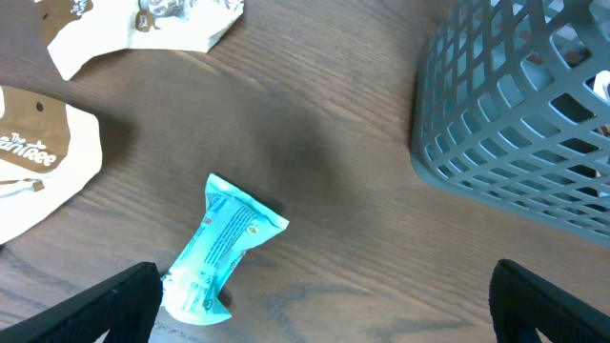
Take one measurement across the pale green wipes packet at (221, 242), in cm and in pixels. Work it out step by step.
Real size ≈ 11.3 cm
Edges: (175, 317), (251, 196)
Size in pixels = √((251 - 175)² + (317 - 196)²) = 143 px
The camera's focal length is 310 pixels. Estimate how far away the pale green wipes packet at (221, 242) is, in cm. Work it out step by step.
Distance from the camera = focal length · real size / size in pixels = 310 · 11.3 / 143 = 24.5 cm
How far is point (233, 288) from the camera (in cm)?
27.6
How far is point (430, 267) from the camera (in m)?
0.331
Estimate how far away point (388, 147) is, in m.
0.374
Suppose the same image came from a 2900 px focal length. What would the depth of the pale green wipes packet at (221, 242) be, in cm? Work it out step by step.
Distance from the camera = focal length · real size / size in pixels = 2900 · 11.3 / 143 = 229.2 cm
